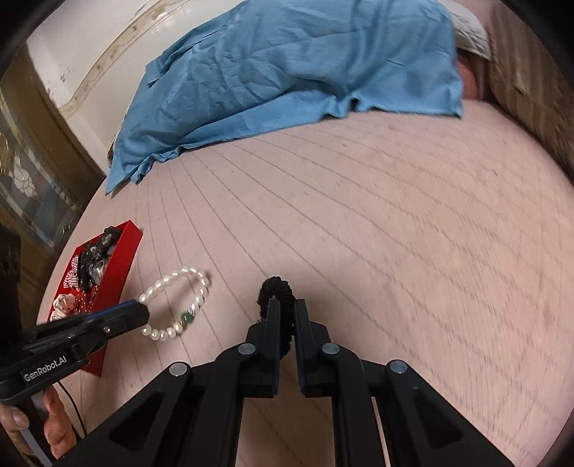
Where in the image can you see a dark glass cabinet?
(32,172)

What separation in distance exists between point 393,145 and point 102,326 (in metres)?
0.352

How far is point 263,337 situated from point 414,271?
0.415 feet

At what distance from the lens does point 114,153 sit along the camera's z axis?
0.536 meters

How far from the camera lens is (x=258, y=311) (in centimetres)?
17.1

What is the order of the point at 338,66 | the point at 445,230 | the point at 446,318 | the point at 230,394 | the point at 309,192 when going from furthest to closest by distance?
the point at 338,66 > the point at 309,192 > the point at 445,230 > the point at 446,318 > the point at 230,394

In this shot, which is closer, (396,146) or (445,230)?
(445,230)

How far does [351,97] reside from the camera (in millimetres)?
324

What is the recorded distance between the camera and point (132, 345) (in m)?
0.185

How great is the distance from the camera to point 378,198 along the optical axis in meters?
0.200

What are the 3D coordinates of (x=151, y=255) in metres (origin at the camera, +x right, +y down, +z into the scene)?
(-0.181, 0.010, 0.265)

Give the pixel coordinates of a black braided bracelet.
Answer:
(277, 289)

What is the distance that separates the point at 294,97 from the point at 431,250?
38.3 cm

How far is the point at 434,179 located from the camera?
0.188 m

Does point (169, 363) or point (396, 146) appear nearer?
point (169, 363)

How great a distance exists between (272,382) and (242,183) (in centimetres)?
26.4

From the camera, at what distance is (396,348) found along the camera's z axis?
121 mm

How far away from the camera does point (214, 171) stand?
0.338 meters

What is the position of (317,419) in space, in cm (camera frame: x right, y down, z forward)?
(2.2, 11.0, 10.9)
